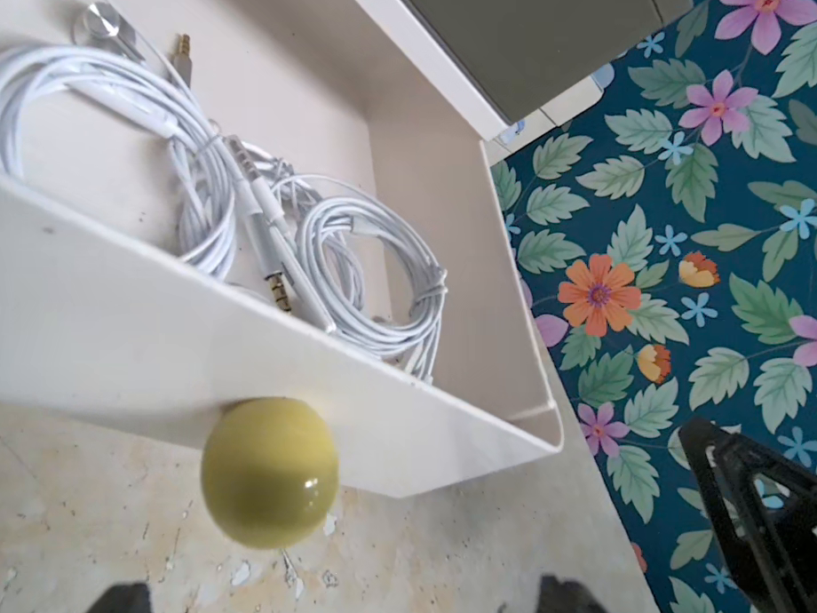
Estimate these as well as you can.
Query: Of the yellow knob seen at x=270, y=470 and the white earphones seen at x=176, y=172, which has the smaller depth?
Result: Of the yellow knob seen at x=270, y=470 and the white earphones seen at x=176, y=172, the one in front from the camera's view is the yellow knob.
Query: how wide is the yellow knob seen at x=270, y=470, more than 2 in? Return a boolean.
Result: False
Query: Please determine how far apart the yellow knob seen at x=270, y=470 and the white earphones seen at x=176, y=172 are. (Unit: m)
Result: distance from the yellow knob seen at x=270, y=470 to the white earphones seen at x=176, y=172 is roughly 0.081 m
